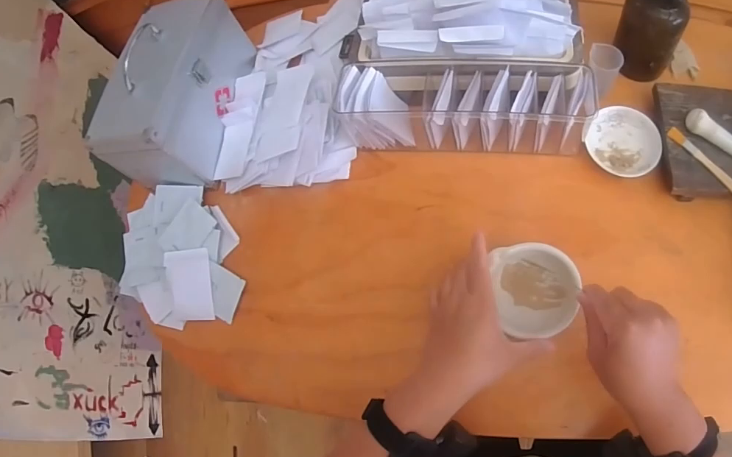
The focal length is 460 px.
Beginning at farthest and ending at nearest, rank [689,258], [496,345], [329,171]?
1. [329,171]
2. [689,258]
3. [496,345]

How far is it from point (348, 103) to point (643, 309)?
361 millimetres

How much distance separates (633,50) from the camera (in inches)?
18.07

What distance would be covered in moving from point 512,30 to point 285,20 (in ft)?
1.27

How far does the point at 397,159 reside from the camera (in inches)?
21.43

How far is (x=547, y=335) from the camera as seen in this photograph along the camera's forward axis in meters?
0.41

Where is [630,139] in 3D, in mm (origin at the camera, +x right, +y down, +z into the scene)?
(311, -110, 469)

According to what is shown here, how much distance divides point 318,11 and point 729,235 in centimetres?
66.5

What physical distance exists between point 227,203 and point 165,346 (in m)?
0.21

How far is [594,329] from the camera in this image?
13.09 inches

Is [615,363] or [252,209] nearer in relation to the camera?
[615,363]

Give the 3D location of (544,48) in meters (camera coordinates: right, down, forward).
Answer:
(0.192, -0.206, 0.456)

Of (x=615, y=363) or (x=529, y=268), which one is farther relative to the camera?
(x=529, y=268)

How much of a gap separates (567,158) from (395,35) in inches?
9.52

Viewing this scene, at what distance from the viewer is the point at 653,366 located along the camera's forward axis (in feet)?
0.94

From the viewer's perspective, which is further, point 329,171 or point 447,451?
point 329,171

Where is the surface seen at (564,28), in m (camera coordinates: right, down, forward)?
(0.205, -0.223, 0.428)

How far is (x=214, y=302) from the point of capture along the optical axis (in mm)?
551

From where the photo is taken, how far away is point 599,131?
479 mm

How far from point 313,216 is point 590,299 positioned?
1.100ft

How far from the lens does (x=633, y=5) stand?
0.40 m

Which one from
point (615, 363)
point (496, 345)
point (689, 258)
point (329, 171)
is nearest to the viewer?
point (615, 363)

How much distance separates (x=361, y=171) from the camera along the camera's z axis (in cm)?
55.5
